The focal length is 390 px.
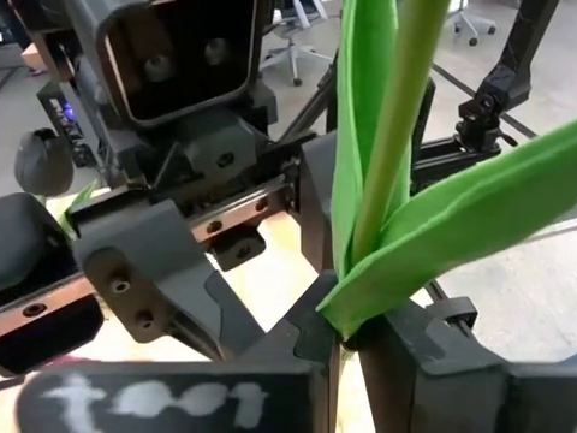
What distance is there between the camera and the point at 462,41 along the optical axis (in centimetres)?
348.8

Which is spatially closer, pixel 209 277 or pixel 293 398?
pixel 293 398

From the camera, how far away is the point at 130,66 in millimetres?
113

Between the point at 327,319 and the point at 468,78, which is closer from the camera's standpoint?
the point at 327,319

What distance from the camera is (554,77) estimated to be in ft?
9.378

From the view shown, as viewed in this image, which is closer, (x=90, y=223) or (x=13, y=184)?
(x=90, y=223)

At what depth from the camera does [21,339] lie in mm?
136

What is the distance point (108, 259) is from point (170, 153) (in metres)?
0.040

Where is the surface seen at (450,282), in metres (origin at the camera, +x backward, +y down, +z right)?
(-1.553, 0.269, 0.665)

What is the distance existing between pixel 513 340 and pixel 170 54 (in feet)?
5.084

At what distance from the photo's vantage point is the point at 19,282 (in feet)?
0.372

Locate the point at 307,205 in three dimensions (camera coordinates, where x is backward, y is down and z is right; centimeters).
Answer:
(-14.7, -0.4, 0.7)

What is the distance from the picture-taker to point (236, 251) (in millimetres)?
164

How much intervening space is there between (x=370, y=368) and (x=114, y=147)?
10.4 centimetres

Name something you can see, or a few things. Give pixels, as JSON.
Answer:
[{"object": "green stem", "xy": [391, 156]}]

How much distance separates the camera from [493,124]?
67.3cm

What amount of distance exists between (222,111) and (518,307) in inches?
63.71

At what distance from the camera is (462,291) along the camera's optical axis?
4.954 ft
